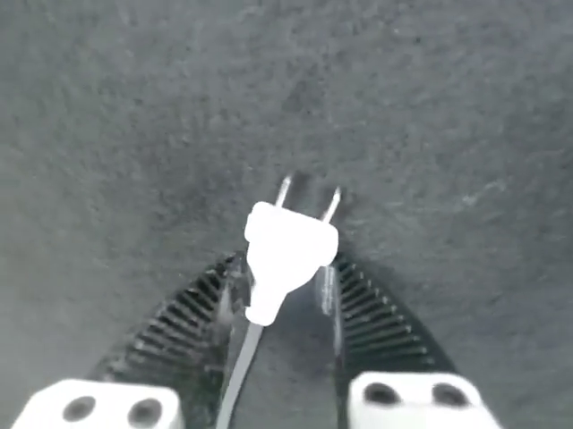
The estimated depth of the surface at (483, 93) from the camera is 3.6 inches.
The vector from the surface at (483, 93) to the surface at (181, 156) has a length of 2.9 inches.
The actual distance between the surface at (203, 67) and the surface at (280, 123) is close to 0.9 inches.
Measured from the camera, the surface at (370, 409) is 2.8 inches away.
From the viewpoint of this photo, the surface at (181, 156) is 4.2 inches away.
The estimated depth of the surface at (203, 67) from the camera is 3.8 inches.
